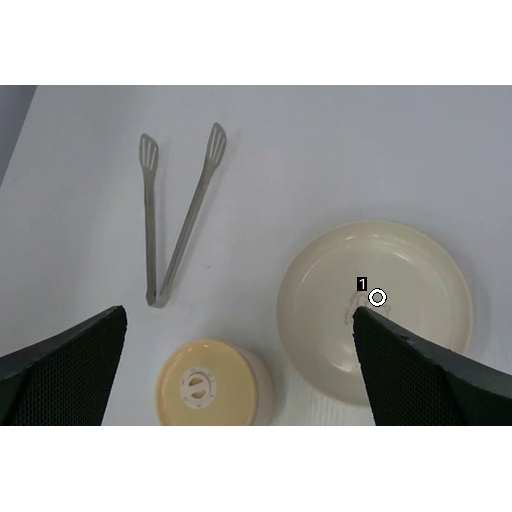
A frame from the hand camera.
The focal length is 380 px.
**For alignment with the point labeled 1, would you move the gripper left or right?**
Right

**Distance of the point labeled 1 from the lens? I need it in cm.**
41.5 centimeters

